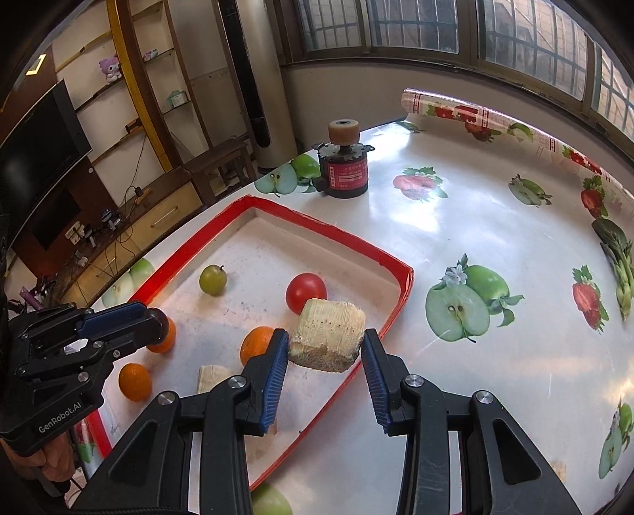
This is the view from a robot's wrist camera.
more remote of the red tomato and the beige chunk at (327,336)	red tomato
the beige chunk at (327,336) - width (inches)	1
